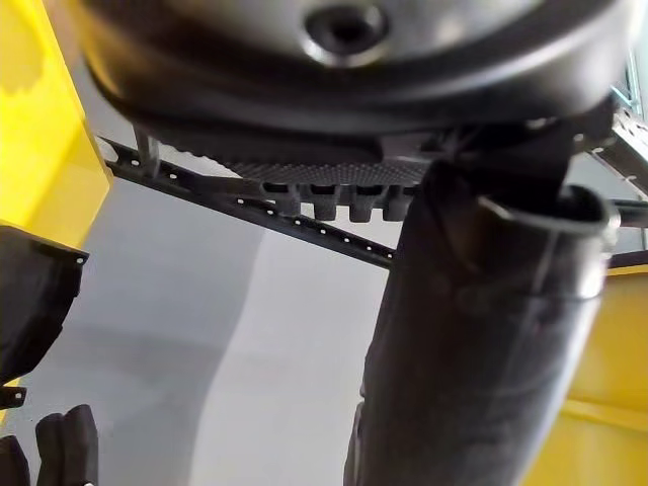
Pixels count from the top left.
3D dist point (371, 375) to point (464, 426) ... 2.1 centimeters.
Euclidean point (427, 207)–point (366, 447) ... 5.9 centimeters.
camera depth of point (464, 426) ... 5.6 centimeters.
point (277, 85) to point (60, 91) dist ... 32.7 centimeters.
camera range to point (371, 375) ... 6.9 centimeters.
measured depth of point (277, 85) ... 4.3 centimeters.
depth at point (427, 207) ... 5.5 centimeters.
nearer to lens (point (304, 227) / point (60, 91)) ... Point (60, 91).
